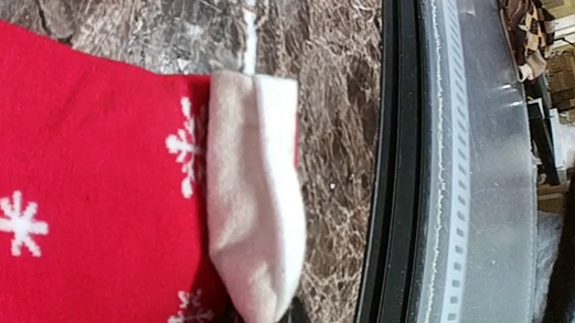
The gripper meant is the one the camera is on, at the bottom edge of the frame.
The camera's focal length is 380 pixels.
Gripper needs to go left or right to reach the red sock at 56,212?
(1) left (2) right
1
